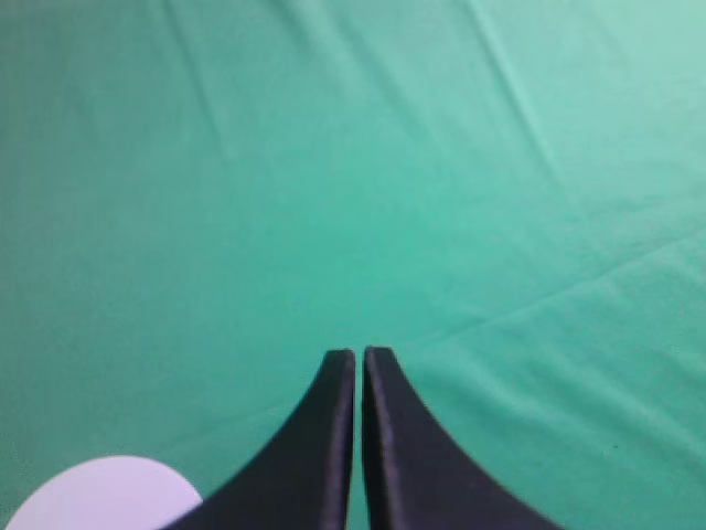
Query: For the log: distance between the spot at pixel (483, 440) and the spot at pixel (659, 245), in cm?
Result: 19.2 centimetres.
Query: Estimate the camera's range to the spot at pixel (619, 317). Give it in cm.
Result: 37.8 centimetres.
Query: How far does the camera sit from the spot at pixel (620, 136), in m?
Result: 0.420 metres.
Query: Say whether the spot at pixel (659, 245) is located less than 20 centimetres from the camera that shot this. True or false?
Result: False.
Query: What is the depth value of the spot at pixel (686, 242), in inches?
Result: 15.7 inches.
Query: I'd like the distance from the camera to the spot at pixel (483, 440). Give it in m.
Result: 0.347 metres.
